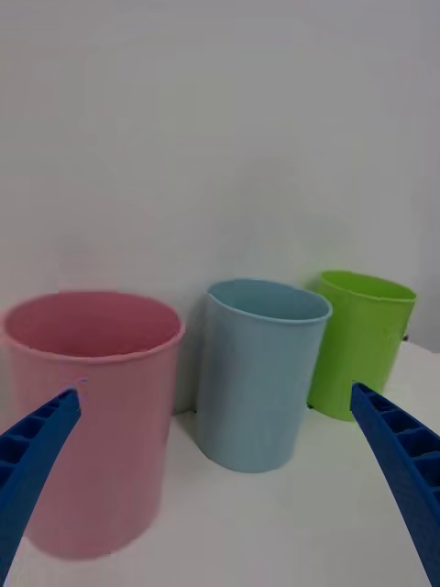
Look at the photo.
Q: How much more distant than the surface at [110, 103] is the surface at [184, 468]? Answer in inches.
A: 3.7 in
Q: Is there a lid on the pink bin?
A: No, its top is open.
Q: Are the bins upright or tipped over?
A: The bins are all standing upright.
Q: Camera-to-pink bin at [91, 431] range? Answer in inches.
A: 11.7 in
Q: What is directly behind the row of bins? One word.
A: Wall
